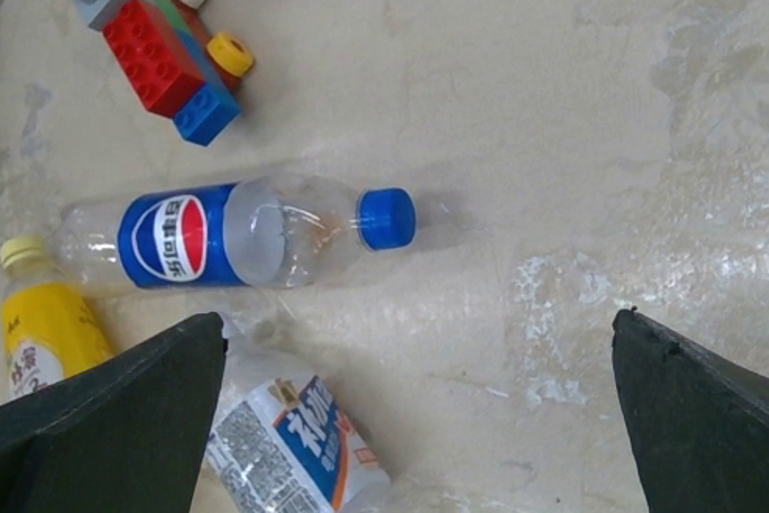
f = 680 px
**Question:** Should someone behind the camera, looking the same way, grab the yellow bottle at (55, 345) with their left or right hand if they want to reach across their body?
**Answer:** right

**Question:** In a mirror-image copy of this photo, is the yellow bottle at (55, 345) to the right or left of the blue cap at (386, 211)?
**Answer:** right

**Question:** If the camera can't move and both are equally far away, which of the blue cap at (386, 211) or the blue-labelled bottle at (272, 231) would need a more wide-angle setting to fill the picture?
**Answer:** the blue-labelled bottle

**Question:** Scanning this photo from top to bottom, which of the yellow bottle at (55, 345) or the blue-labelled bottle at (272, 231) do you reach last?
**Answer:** the yellow bottle

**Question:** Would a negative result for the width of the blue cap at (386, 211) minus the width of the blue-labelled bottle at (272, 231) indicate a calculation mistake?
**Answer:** no

